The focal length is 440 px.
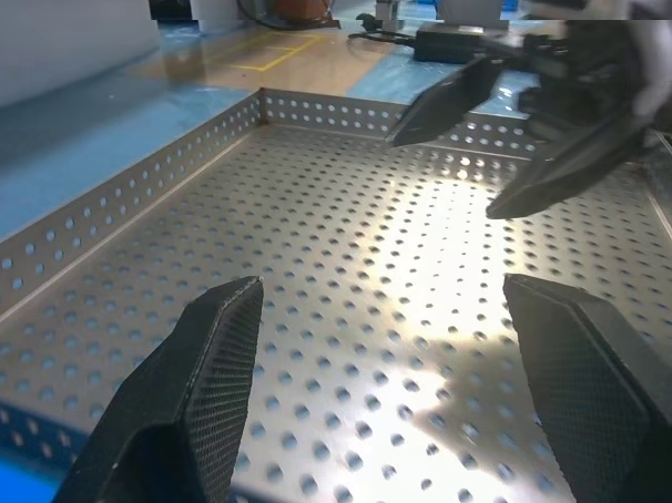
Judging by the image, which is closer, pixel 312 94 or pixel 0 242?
pixel 0 242

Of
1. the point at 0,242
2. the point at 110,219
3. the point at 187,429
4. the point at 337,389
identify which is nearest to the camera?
the point at 187,429

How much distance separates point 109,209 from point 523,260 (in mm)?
293

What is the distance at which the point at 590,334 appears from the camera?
0.072 metres

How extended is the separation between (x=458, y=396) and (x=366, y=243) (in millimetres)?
133

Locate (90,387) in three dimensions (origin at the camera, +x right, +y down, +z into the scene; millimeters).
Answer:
(-120, 67, 209)

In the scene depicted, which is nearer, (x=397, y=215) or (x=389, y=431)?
(x=389, y=431)

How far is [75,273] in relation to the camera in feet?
0.914

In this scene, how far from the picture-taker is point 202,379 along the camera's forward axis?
66 millimetres

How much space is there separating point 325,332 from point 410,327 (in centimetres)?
4.8

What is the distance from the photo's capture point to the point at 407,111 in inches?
8.88

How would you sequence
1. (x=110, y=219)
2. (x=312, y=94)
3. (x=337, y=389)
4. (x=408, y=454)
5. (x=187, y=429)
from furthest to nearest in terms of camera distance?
1. (x=312, y=94)
2. (x=110, y=219)
3. (x=337, y=389)
4. (x=408, y=454)
5. (x=187, y=429)

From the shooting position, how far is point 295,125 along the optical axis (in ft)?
1.622

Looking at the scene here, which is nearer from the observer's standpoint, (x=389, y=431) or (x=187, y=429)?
(x=187, y=429)

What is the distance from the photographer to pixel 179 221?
332 millimetres

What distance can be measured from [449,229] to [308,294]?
0.125m

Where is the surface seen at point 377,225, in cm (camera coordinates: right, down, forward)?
(3.1, -1.9, 32.8)

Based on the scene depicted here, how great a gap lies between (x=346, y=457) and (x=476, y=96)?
0.616 feet

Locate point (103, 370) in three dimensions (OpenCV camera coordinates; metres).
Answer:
(-0.118, 0.061, 0.217)

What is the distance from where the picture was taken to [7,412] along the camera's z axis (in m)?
0.186

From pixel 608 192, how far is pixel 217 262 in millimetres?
330

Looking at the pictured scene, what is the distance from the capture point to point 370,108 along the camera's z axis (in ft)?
1.513

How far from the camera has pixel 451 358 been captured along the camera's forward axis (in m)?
0.224
